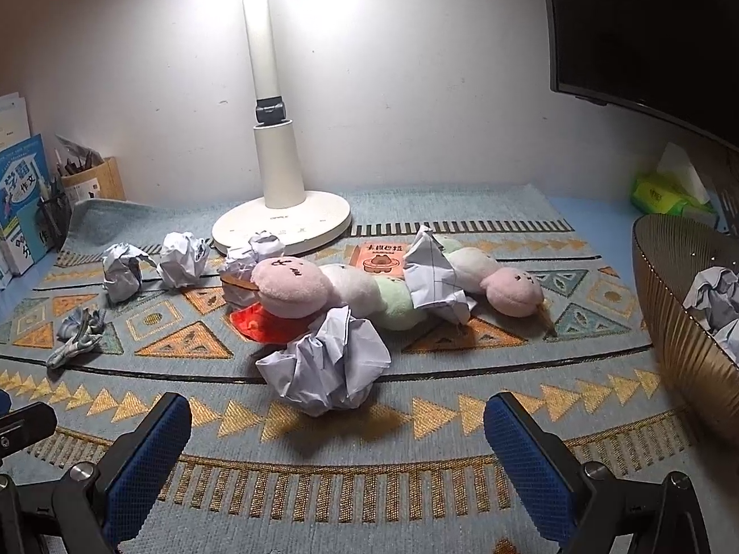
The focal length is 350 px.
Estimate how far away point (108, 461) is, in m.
0.066
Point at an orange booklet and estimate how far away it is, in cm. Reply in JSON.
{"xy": [374, 257], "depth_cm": 27.2}
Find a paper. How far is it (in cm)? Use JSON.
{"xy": [326, 370], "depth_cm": 16.1}
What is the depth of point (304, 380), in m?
0.158
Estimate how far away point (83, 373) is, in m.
0.218
